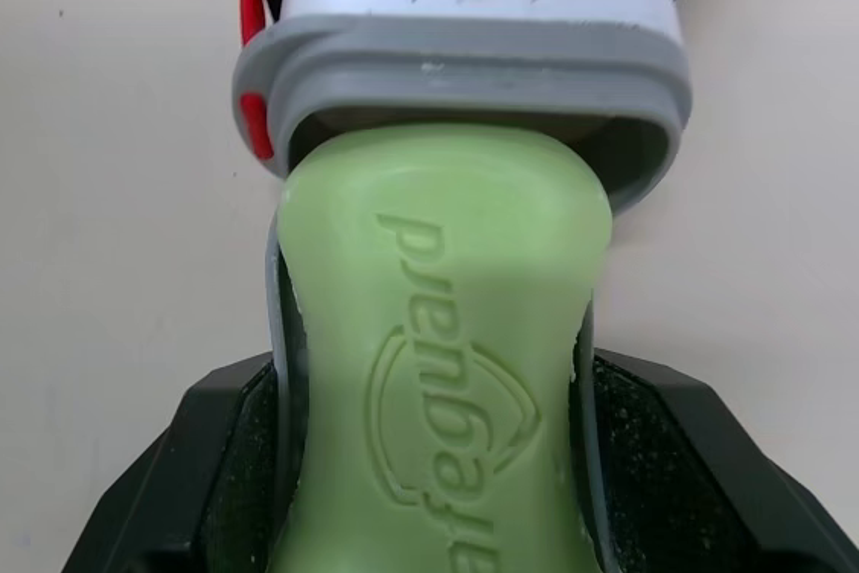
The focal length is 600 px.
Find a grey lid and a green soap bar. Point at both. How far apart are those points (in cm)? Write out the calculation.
Grey lid: at (603, 87), depth ≈ 7.6 cm
Green soap bar: at (443, 247), depth ≈ 7.4 cm
Difference in the image plane ≈ 2.9 cm
Depth difference = 7.6 − 7.4 = 0.2 cm
Distance = √(difference in the image plane² + depth difference²) = √(2.9² + 0.2²) = 2.9 cm
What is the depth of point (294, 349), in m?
0.086
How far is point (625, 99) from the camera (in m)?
0.076
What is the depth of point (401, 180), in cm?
7.6
